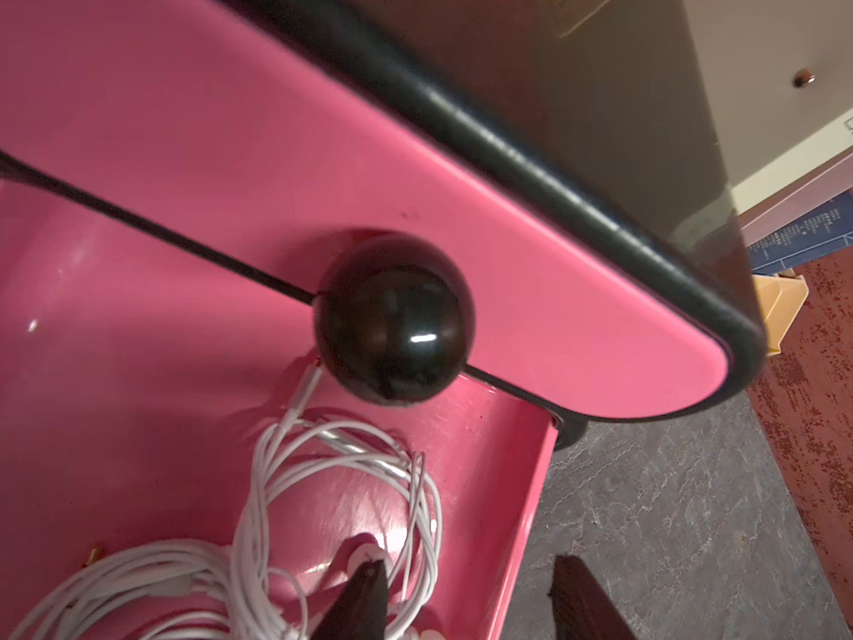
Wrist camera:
**Question:** For the tool to point directly at the pink drawer near (19, 364), does it move up or down in the camera picture?
**Answer:** Shift up, then it points at the pink drawer near (19, 364).

**Question:** Relative to where the hand is now, is the pink drawer near (19, 364) left or right?
**Answer:** Left, that's it.

**Question:** Question for the scene: gripper goes 70 millimetres ahead in its facing direction — is the pink drawer near (19, 364) still beyond it? Yes or no?
**Answer:** No

